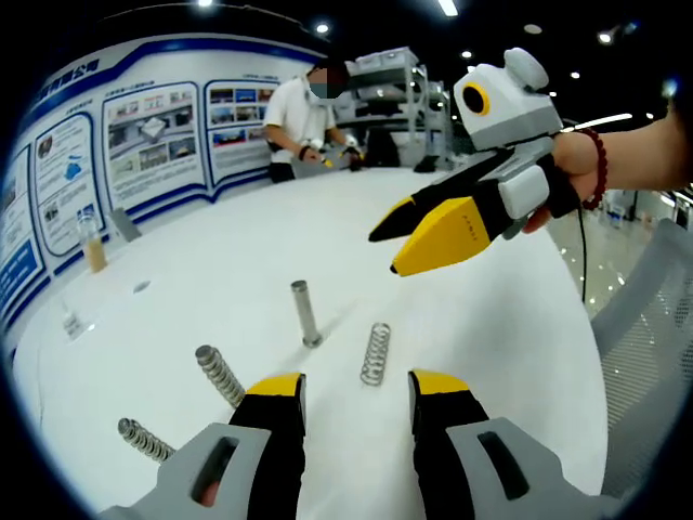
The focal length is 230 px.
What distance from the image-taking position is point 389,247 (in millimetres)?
337

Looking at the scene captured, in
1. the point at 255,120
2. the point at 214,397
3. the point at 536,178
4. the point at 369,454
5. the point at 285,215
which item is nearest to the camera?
the point at 536,178

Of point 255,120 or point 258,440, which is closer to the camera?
point 258,440

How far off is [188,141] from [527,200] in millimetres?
2314

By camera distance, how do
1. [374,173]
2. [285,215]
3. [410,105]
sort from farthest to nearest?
[410,105] → [374,173] → [285,215]

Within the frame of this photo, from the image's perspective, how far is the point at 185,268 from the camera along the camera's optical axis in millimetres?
324

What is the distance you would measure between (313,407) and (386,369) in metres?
0.059

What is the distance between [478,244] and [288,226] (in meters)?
0.411

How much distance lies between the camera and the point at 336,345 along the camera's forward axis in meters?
0.180

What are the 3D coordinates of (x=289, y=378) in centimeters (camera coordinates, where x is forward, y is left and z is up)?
(9.5, 2.9, -5.3)

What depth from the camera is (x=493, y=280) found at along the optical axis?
0.241 meters

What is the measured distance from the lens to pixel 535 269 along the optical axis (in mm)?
252

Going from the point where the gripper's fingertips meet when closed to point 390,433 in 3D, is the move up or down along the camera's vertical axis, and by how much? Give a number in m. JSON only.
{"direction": "down", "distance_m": 0.042}

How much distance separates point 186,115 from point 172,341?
87.16 inches

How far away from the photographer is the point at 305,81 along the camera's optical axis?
41.81 inches

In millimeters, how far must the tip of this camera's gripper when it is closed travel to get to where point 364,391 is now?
36

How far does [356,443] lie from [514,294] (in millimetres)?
223

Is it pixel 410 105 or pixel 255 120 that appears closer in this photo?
pixel 410 105

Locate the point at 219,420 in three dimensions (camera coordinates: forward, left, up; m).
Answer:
(0.112, 0.092, -0.108)

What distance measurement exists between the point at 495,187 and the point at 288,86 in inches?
59.03

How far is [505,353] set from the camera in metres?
0.148

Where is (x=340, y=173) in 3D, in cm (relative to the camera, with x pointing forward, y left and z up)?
(133.8, 7.3, 56.5)

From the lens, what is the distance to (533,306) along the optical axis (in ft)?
0.622

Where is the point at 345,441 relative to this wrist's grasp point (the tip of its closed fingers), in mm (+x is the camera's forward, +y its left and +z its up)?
(-9, 7, -46)

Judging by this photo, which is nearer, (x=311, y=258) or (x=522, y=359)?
(x=522, y=359)

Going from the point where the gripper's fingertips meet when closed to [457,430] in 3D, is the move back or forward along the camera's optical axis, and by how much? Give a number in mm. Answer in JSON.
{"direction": "back", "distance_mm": 61}

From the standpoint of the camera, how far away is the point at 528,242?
0.332m
